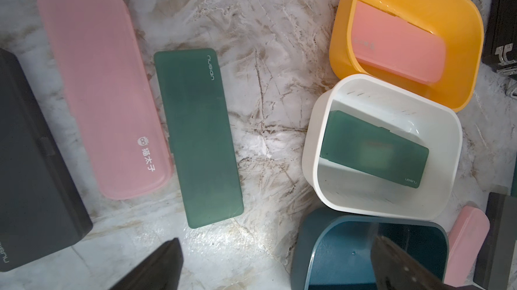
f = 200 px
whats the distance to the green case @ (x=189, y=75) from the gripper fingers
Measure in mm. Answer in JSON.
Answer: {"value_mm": 202}
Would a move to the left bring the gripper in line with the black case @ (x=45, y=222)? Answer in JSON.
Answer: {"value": true}
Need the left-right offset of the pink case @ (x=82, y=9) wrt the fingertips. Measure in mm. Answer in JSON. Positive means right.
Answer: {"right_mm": -199}
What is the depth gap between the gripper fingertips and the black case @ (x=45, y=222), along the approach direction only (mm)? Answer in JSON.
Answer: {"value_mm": 75}
